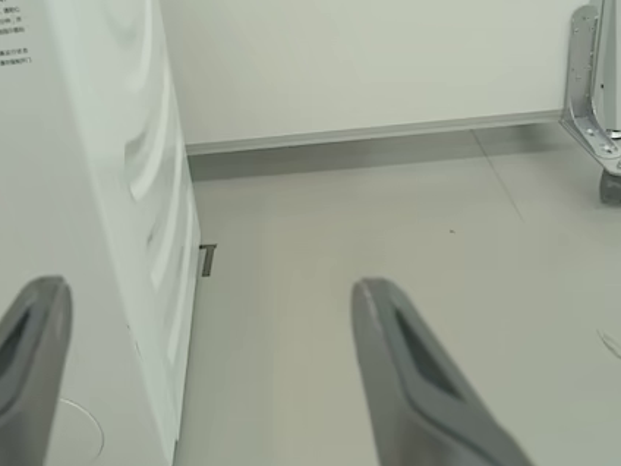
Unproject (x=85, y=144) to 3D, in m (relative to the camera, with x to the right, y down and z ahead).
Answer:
(-0.138, -0.055, 0.434)

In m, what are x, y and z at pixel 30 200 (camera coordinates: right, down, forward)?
(-0.181, -0.022, 0.447)

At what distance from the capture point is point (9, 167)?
0.435 metres

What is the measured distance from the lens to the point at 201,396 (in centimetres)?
71.4

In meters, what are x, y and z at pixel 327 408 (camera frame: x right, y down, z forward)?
(0.014, 0.158, 0.653)

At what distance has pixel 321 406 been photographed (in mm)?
655

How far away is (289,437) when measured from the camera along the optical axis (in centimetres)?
63.2

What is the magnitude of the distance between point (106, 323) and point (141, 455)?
0.446ft

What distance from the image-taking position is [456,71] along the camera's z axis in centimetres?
105.6

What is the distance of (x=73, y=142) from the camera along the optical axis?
1.412 feet

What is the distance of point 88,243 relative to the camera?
0.464 metres

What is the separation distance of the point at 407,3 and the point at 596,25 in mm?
240

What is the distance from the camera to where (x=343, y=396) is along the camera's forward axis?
667mm

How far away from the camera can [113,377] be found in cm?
52.1
